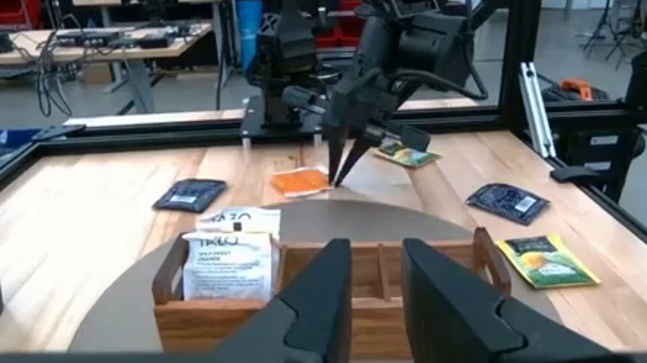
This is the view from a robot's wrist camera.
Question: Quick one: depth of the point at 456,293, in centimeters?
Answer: Roughly 7.5 centimeters

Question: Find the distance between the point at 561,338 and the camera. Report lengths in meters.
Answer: Roughly 0.060 meters

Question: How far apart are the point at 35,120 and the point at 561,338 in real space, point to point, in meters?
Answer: Roughly 3.616 meters

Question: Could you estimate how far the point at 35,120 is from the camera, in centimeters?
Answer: Roughly 310.2 centimeters

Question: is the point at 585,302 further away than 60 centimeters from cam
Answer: No

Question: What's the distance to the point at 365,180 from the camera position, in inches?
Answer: Roughly 23.7 inches

